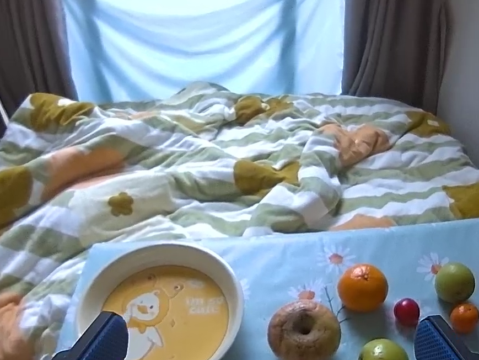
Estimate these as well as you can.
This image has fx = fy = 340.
Q: Which way should the camera pan to bring the orange at (362,287) to the middle of the frame: right or left?
A: Right
Q: With pixel x increasing to the right, is the image centre's x minus the orange at (362,287)'s x-coordinate positive or negative?
A: Negative
